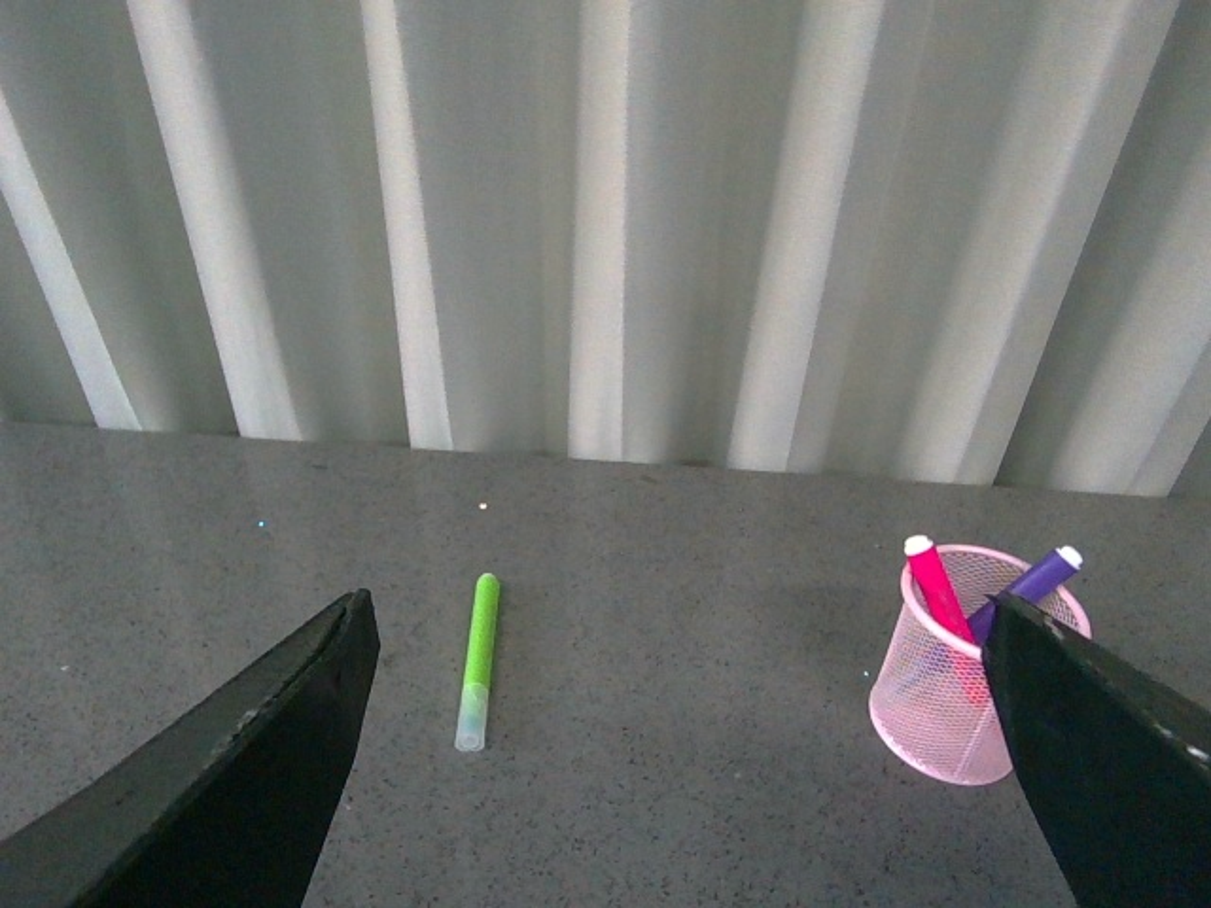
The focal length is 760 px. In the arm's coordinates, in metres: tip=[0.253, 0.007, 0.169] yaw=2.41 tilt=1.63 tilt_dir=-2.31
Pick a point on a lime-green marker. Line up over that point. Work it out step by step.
Lime-green marker: at (477, 676)
Spot straight below the gripper: below the image
Offset right in the image ≈ -0.075 m
Offset up in the image ≈ 0.259 m
Image right, in the arm's axes = (cos(yaw), sin(yaw)) = (cos(2.41), sin(2.41)) = (-0.744, 0.668)
Image up, in the arm's axes = (-sin(yaw), cos(yaw)) = (-0.668, -0.744)
Move = offset right × image right + offset up × image up = -0.075 × (-0.744, 0.668) + 0.259 × (-0.668, -0.744) = (-0.117, -0.243) m
Goal = tip + move = (0.253, 0.007) + (-0.117, -0.243) = (0.136, -0.236) m
Distance to move = √((-0.117)² + (-0.243)²) = 0.270 m
Lined up before the move (within 0.02 m)? 0.270 ≥ 0.02, so no
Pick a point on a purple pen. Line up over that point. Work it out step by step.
Purple pen: at (1056, 566)
Spot straight below the gripper: below the image
Offset right in the image ≈ 0.224 m
Offset up in the image ≈ 0.232 m
Image right, in the arm's axes = (cos(yaw), sin(yaw)) = (cos(2.41), sin(2.41)) = (-0.744, 0.668)
Image up, in the arm's axes = (-sin(yaw), cos(yaw)) = (-0.668, -0.744)
Move = offset right × image right + offset up × image up = 0.224 × (-0.744, 0.668) + 0.232 × (-0.668, -0.744) = (-0.322, -0.023) m
Goal = tip + move = (0.253, 0.007) + (-0.322, -0.023) = (-0.069, -0.016) m
Distance to move = √((-0.322)² + (-0.023)²) = 0.323 m
Lined up before the move (within 0.02 m)? 0.323 ≥ 0.02, so no
